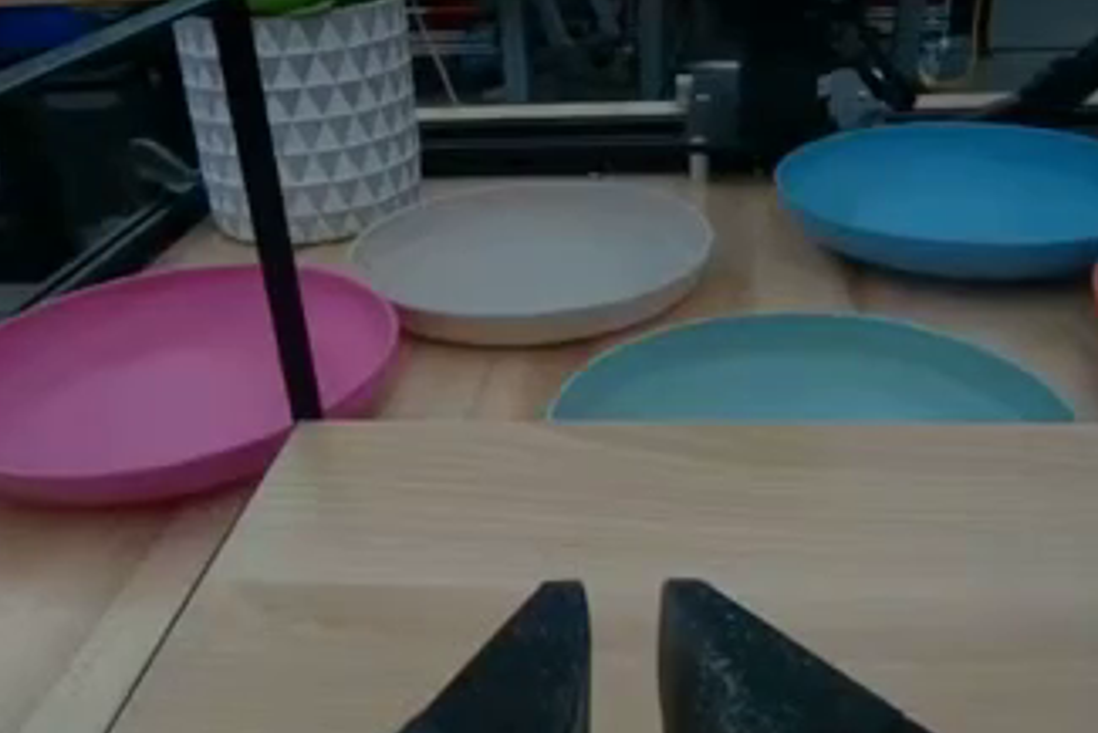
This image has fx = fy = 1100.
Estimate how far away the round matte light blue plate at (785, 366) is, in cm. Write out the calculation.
Real size ≈ 16.7 cm
Opposite edges: (589, 368), (1018, 368)
Size in pixels = 1018 - 589 = 429 px
Depth = focal length · real size / size in pixels = 1100 · 16.7 / 429 = 42.8 cm
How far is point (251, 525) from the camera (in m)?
0.31
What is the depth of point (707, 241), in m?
0.56
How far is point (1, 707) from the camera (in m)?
0.31
